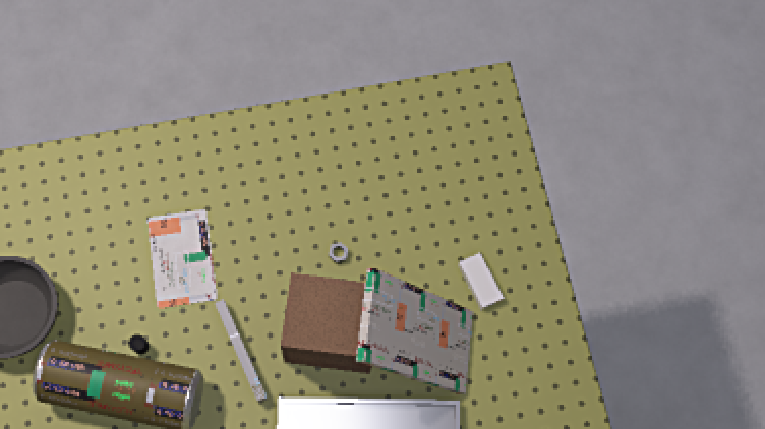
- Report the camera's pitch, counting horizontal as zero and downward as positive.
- Approx. 72°.
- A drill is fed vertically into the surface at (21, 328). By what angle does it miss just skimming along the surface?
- Approx. 89°.
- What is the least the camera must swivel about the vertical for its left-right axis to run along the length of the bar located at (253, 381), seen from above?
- Approx. 64°.
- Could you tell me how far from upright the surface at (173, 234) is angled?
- Approx. 90°.
